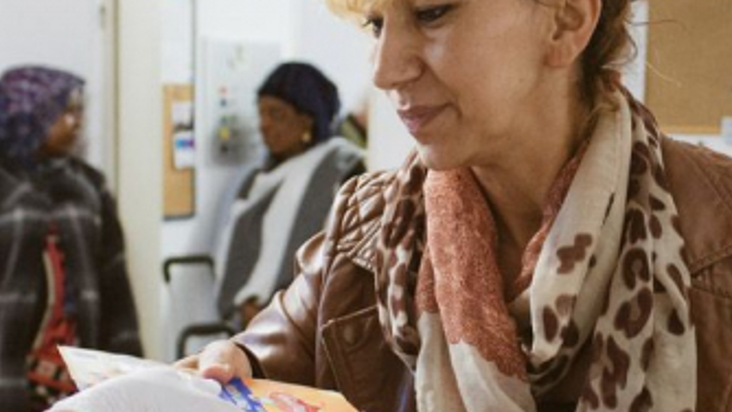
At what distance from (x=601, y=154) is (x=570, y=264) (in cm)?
14

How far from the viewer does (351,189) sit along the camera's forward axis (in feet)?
5.94

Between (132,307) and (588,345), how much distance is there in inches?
135

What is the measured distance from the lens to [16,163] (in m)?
4.71

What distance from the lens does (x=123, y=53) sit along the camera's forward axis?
5.07 m

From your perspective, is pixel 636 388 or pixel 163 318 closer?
pixel 636 388

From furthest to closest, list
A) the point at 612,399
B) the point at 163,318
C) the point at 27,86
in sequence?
the point at 163,318, the point at 27,86, the point at 612,399

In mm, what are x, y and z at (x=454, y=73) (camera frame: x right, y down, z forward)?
(95, -143, 1549)

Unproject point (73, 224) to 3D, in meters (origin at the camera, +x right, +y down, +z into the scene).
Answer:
(-0.96, 0.06, 4.68)

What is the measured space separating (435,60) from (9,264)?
3.29 metres

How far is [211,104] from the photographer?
20.3 feet

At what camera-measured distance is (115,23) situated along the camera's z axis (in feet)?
16.4

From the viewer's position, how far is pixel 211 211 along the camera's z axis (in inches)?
239

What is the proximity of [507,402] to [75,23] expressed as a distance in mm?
3762

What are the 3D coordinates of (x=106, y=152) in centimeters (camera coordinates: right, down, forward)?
(-91, -19, 501)

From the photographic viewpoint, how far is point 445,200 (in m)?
1.64

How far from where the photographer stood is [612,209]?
154 cm

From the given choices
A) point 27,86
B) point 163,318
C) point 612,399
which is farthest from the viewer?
point 163,318

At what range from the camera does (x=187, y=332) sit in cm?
557

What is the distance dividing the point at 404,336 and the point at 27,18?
373 cm

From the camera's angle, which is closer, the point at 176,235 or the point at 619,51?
the point at 619,51

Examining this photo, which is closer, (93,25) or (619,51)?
(619,51)

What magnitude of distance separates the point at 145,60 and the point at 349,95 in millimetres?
1601
